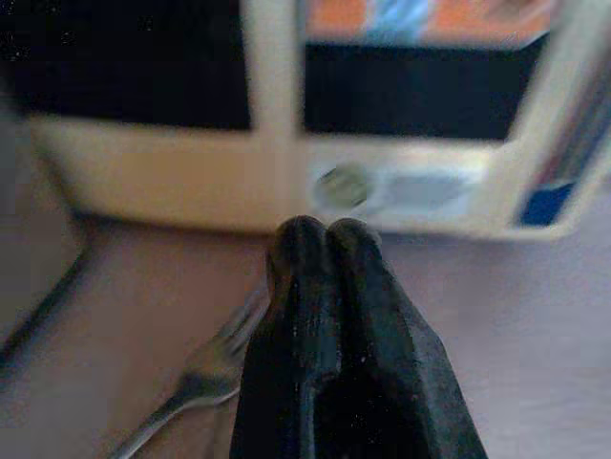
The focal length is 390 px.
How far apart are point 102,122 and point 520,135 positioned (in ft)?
0.495

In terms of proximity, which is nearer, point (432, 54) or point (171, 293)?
point (432, 54)

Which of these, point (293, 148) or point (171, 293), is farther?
point (171, 293)

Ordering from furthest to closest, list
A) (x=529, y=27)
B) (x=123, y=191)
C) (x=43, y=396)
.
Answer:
1. (x=123, y=191)
2. (x=43, y=396)
3. (x=529, y=27)

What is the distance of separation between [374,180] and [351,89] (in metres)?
0.037

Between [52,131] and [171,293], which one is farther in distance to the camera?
[171,293]

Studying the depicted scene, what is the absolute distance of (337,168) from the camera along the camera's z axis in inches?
5.73

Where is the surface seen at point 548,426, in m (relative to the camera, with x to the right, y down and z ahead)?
(0.083, 0.068, 0.133)

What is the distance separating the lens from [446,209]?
0.157m

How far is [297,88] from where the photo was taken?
0.126 m

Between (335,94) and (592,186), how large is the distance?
109 millimetres

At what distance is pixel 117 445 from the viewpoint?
0.122 meters

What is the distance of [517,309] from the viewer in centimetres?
16.9

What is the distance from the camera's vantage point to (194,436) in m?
0.125

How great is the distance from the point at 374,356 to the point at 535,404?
0.116 meters

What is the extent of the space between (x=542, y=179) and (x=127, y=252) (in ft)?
0.590

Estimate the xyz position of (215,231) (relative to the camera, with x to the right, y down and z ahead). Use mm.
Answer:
(-47, 1, 190)

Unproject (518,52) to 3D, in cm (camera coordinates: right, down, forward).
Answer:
(6.4, -5.5, 11.6)

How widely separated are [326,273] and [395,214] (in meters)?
0.094

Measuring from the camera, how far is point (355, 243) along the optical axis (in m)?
0.081

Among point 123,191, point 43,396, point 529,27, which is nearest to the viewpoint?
point 529,27

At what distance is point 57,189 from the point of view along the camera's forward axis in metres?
0.140

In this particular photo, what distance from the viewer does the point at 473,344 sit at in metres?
0.155
